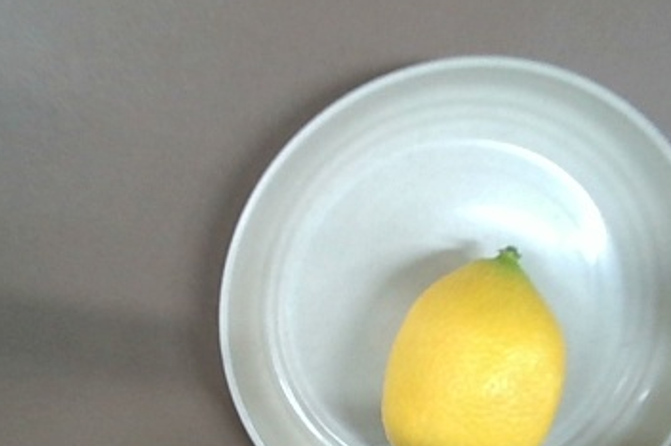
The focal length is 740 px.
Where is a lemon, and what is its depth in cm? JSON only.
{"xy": [475, 372], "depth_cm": 24.9}
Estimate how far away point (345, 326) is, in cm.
30.1
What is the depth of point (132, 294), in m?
0.296
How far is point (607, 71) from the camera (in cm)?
29.8
